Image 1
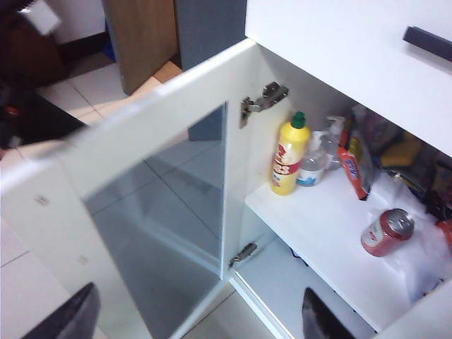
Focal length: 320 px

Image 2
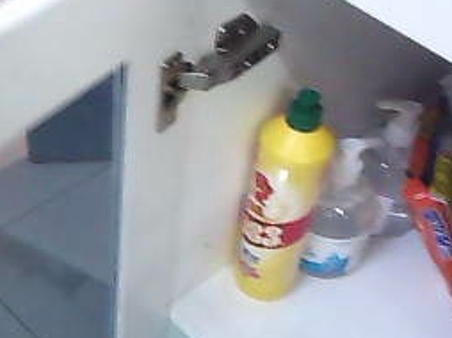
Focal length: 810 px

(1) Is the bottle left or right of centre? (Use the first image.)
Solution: right
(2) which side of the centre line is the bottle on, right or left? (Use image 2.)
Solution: right
